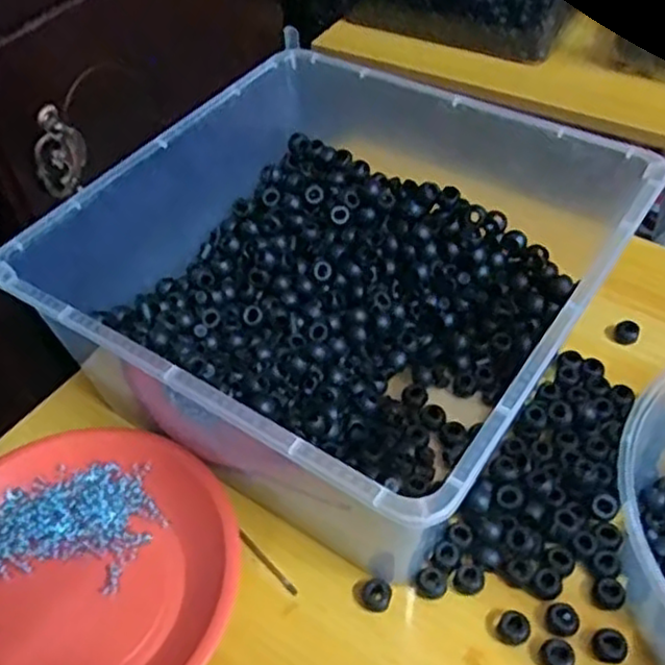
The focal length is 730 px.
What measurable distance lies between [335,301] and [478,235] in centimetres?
11.5

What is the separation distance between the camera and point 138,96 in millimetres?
674

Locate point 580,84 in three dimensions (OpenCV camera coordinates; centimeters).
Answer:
(26.6, -26.6, 79.2)

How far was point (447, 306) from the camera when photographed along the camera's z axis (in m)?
0.54

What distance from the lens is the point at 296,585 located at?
0.43 meters

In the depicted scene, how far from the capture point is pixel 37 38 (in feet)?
1.82

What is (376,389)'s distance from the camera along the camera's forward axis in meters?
0.50

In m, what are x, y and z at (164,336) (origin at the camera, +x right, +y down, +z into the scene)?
(-0.112, 0.002, 0.485)

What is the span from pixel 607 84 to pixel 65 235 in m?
0.60

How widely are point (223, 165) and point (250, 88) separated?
0.06 meters

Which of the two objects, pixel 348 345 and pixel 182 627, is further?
pixel 348 345

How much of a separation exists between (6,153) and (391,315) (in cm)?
33.7

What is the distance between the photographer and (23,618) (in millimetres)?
422

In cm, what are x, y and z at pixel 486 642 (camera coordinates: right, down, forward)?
(8.4, 17.0, 40.1)

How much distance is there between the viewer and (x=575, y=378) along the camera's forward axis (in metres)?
0.50

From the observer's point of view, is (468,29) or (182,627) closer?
(182,627)

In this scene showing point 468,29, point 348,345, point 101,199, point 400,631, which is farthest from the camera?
point 468,29

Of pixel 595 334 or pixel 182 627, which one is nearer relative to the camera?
pixel 182 627

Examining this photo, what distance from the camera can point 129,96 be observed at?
665 millimetres

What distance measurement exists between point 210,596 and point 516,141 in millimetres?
349

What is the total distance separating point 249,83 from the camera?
533 mm

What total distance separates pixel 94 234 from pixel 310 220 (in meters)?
0.16

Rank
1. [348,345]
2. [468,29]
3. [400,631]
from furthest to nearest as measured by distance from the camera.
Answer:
[468,29]
[348,345]
[400,631]
